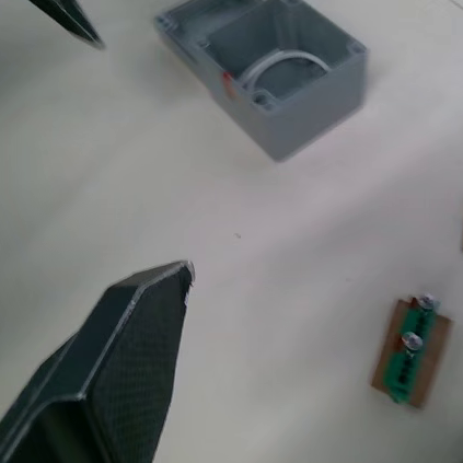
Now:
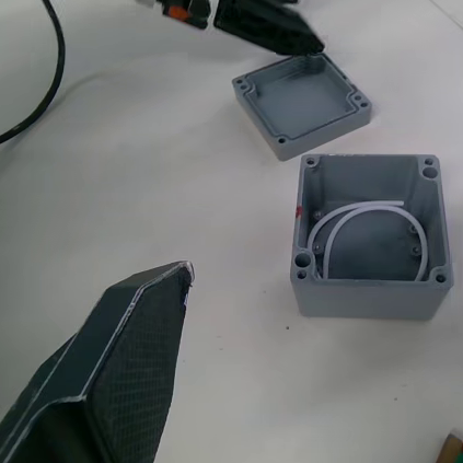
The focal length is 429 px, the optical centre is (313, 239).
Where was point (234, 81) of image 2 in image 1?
[155, 20]
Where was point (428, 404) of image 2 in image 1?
[376, 277]
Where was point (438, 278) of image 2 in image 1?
moved
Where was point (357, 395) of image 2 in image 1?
[312, 281]
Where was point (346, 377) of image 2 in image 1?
[300, 268]
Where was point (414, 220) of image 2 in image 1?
moved
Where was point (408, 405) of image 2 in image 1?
[359, 281]
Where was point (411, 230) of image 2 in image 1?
moved
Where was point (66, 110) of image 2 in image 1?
out of view
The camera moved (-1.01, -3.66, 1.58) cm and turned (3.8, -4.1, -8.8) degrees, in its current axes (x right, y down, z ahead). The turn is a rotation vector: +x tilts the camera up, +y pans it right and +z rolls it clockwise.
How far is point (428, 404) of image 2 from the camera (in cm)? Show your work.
Same point in image 1: (376, 277)
Lens distortion: small
Corrected for the turn = (376, 277) rotated by (-3.8, 4.1, 8.8) degrees = (399, 318)
Disparity in y = 318 − 404 = -86 px
Pixels from centre = 318 − 239 = 79 px
Depth = (focal length × move down − pixels from centre × move ahead) ÷ disparity = (429 × (-3.66) − 79 × 1.58) ÷ (-86) = (-1570.14 − 124.82) ÷ (-86) = -1694.96 ÷ (-86) = 19.7 cm
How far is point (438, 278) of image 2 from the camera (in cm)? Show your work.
Same point in image 1: it moved, so can't triangulate
Estimated depth ≈ 18.0 cm
